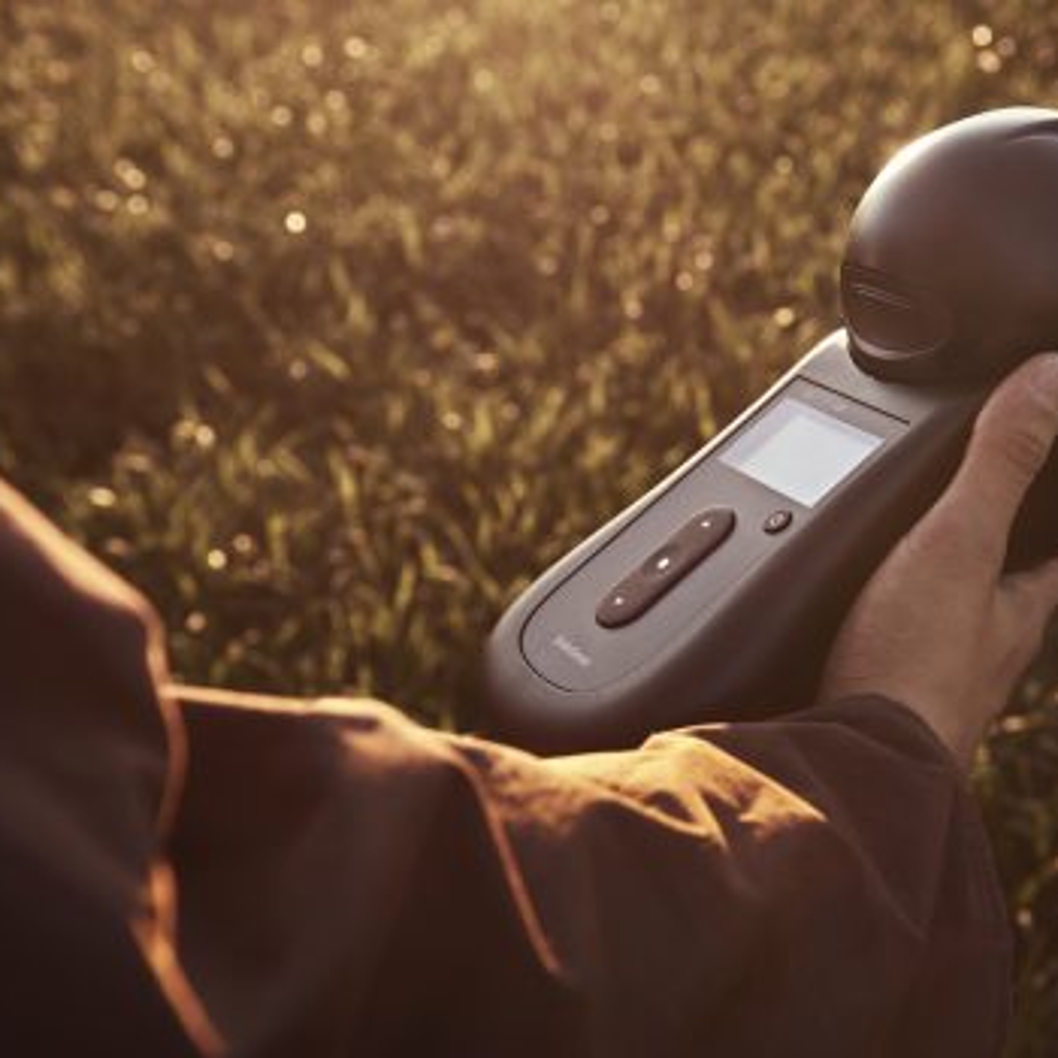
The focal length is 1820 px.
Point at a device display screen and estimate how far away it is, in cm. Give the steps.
Location: (799, 451)
Edges: (720, 457), (881, 442)
Size in pixels = √((881 − 720)² + (457 − 442)²) = 162 px
Physical size ≈ 4.9 cm
Depth = focal length × physical size ÷ size in pixels = 1820 × 4.9 ÷ 162 = 55.0 cm
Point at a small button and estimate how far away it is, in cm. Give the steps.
Location: (663, 566)
Edges: (600, 624), (730, 512)
Size in pixels = √((730 − 600)² + (624 − 512)²) = 172 px
Physical size ≈ 5.0 cm
Depth = focal length × physical size ÷ size in pixels = 1820 × 5.0 ÷ 172 = 52.9 cm
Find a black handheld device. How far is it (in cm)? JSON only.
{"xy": [887, 430], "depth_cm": 54.0}
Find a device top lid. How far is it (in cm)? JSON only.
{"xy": [1011, 246], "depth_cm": 52.7}
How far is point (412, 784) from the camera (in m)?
0.352
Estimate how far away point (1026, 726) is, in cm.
70.9
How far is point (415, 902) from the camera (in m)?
0.350
